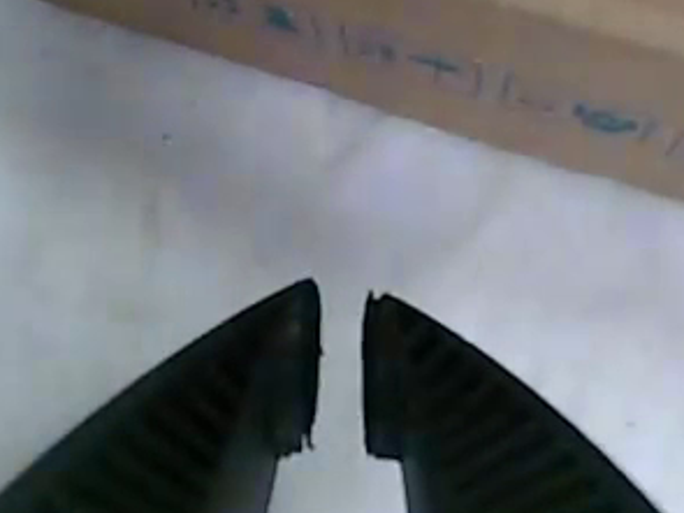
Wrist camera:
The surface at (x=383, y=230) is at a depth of 16.6 centimeters.
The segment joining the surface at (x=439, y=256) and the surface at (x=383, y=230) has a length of 1.0 centimeters.
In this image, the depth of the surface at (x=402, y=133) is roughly 17.0 centimeters.
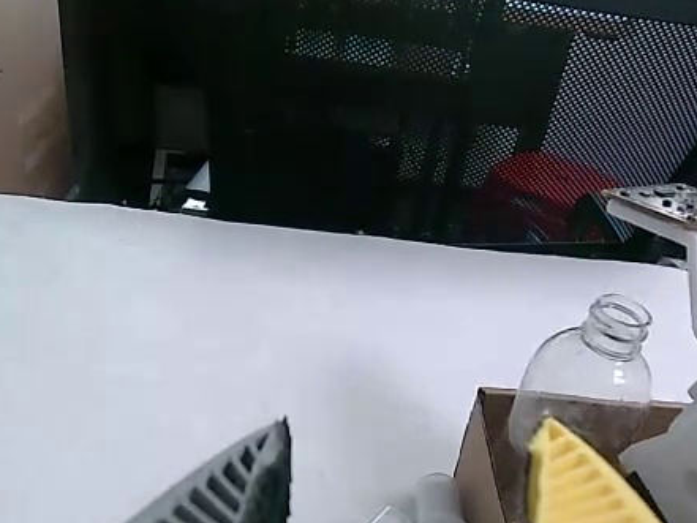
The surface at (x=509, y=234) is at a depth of 83.9 centimeters.
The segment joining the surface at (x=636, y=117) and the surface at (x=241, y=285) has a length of 46.6 centimeters.
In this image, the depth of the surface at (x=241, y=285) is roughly 48.9 centimeters.
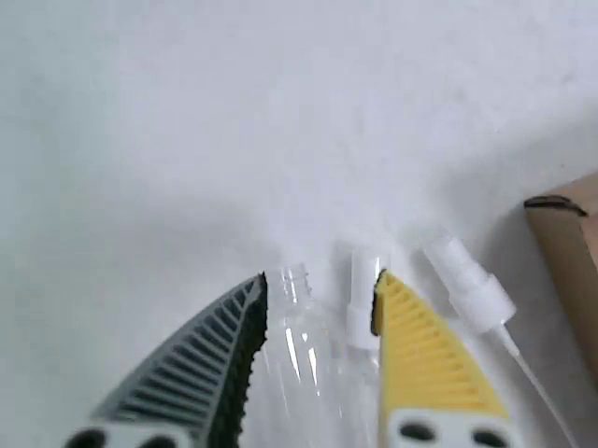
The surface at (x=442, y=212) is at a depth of 20.4 centimeters.
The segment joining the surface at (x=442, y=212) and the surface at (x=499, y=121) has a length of 4.9 centimeters.
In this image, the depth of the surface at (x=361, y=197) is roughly 21.1 centimeters.
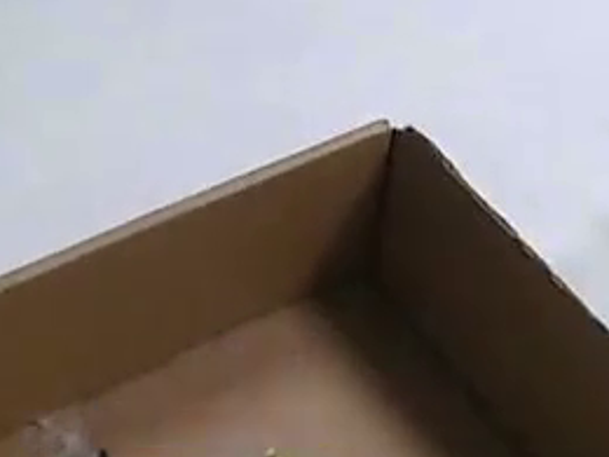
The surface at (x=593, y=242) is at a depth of 32.8 centimeters.
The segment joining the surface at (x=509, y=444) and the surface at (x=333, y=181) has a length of 8.5 centimeters.
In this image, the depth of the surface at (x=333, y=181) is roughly 28.9 centimeters.
